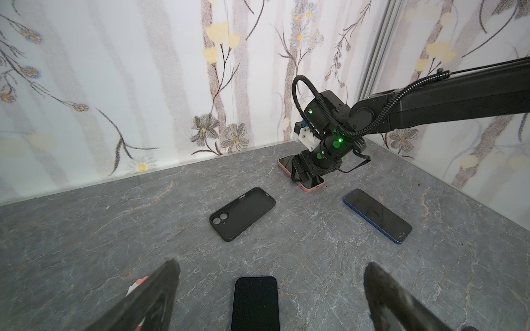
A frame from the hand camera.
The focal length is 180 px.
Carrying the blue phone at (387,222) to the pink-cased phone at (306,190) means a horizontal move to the left in the frame.
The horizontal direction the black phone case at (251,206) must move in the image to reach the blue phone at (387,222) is right.
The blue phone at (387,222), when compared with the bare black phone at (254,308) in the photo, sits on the right.
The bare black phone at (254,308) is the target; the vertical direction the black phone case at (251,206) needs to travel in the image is down.
